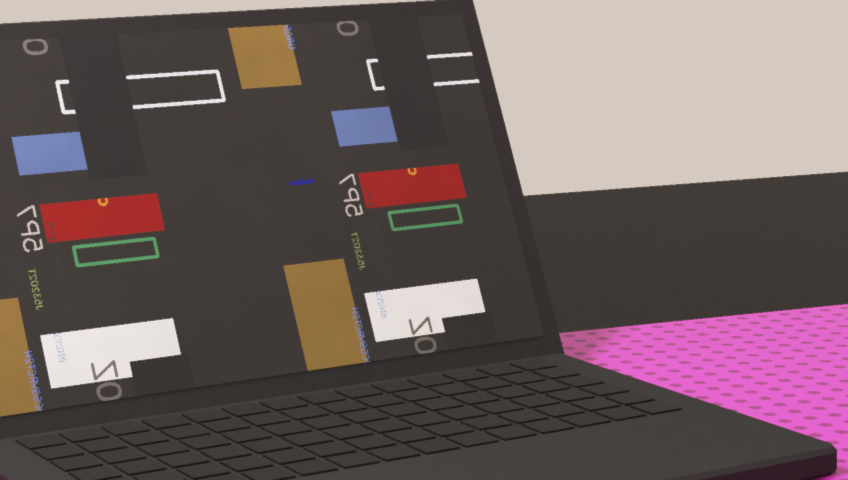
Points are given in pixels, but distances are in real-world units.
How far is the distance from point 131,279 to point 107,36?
4.54 inches

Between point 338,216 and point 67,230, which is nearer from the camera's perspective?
point 67,230

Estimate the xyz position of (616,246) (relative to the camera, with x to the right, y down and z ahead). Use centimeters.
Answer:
(41.9, 1.4, 482.7)

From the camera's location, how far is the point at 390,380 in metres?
1.022

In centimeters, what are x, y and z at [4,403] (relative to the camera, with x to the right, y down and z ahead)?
(-17.7, 6.9, 93.3)

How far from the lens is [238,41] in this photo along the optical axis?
1.040 m

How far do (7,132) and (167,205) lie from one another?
0.079 meters

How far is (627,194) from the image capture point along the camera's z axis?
18.128 ft

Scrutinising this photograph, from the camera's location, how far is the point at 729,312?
4.149 m

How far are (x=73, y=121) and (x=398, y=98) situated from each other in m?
0.168

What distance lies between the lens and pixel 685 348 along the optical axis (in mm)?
1133

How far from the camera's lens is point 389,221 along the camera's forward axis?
104.9 centimetres

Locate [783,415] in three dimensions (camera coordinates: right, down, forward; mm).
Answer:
(162, 79, 1001)

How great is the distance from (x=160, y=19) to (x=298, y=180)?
3.85 inches

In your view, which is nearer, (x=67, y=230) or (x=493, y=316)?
(x=67, y=230)

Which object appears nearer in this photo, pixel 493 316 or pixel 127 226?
pixel 127 226

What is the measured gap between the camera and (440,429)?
3.061 feet

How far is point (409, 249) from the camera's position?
1.050m

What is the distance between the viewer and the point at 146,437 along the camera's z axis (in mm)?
925

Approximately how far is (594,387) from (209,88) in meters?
0.224

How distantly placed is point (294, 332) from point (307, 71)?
0.130 meters
